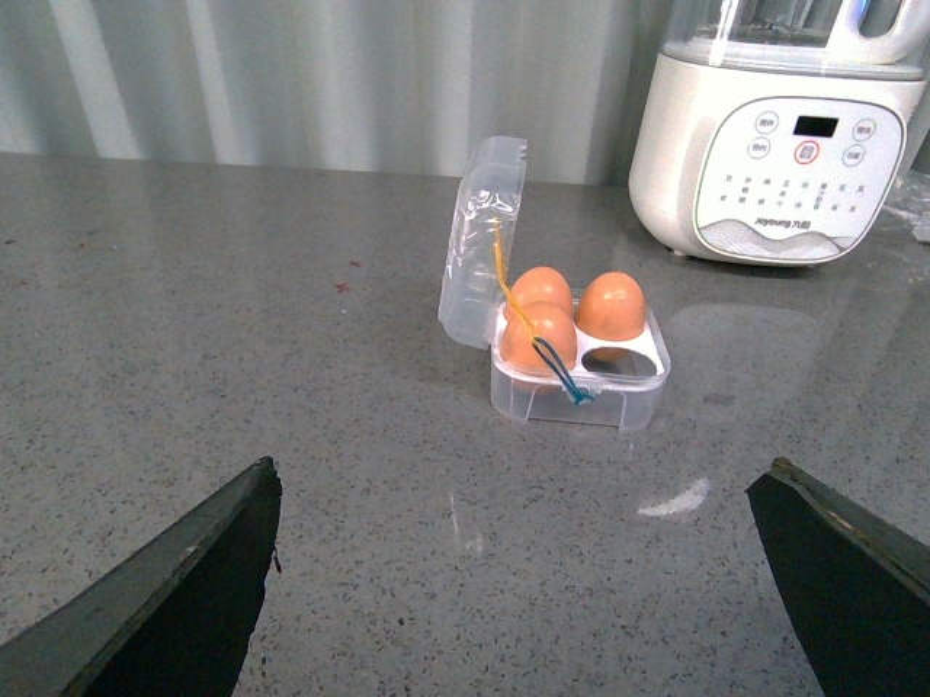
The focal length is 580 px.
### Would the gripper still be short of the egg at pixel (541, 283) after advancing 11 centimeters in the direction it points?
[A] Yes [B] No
[A]

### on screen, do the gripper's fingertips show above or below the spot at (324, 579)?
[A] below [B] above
[B]

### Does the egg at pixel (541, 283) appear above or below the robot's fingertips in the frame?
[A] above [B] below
[A]

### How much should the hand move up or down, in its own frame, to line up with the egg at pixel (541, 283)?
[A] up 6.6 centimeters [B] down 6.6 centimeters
[B]

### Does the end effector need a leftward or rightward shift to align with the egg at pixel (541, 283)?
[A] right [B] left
[A]

